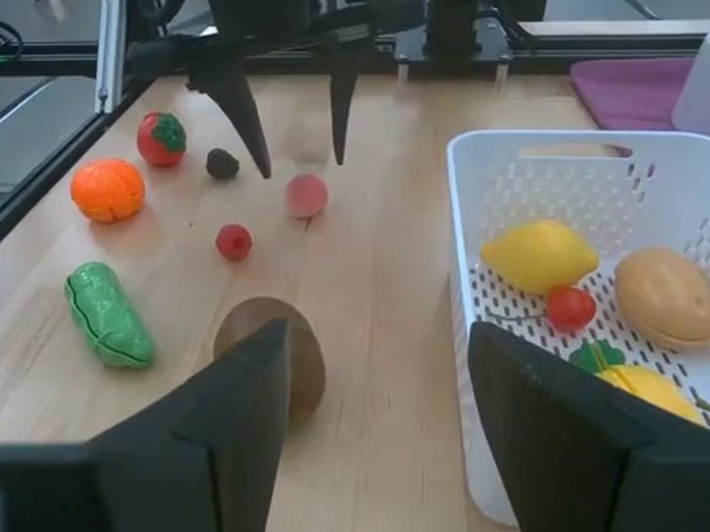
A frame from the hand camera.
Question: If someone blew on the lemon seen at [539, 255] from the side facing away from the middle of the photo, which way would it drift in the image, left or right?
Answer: left

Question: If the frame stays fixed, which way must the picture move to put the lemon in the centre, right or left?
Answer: left

